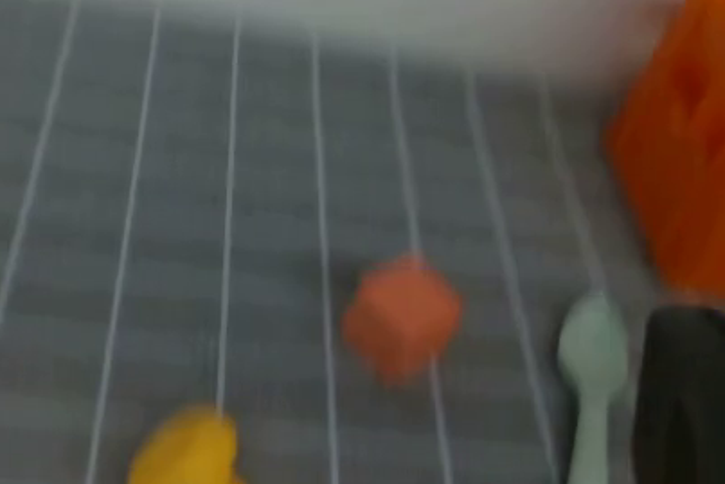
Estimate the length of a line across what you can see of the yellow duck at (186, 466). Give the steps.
Actual span ≈ 4.1 cm
Endpoints: (132, 466), (232, 466)
Apparent span = 232 − 132 = 100 px
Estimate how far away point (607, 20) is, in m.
0.715
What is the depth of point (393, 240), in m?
0.586
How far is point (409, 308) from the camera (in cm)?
49.8
